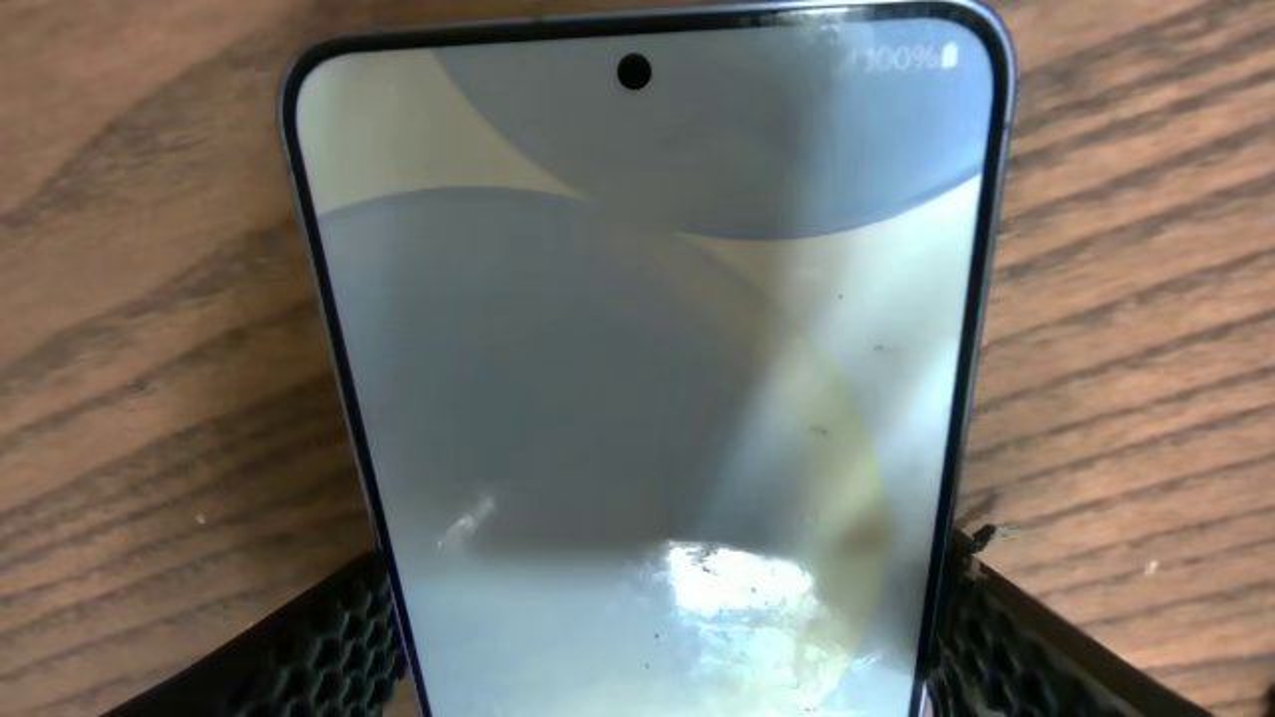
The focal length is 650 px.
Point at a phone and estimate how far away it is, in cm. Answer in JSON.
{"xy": [648, 210], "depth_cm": 6.7}
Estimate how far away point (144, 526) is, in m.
0.096
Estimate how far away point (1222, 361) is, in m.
0.084
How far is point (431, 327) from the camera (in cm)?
7.2
